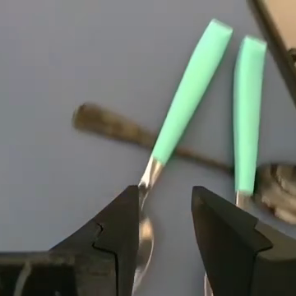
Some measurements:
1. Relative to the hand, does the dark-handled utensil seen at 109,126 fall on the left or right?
That's left.
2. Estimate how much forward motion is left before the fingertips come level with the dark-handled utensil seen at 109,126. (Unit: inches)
2.4 inches from the fingertips.
